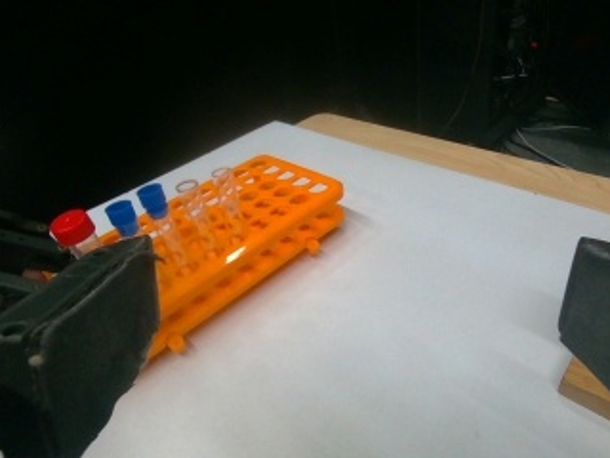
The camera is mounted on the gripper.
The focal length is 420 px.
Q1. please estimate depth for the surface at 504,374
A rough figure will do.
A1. 247 mm

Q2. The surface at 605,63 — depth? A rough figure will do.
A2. 1392 mm

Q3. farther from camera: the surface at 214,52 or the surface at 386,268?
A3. the surface at 214,52

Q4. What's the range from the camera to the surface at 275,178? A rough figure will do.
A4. 400 mm

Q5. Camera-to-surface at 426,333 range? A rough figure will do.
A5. 282 mm

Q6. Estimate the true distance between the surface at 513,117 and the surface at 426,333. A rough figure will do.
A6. 1770 mm

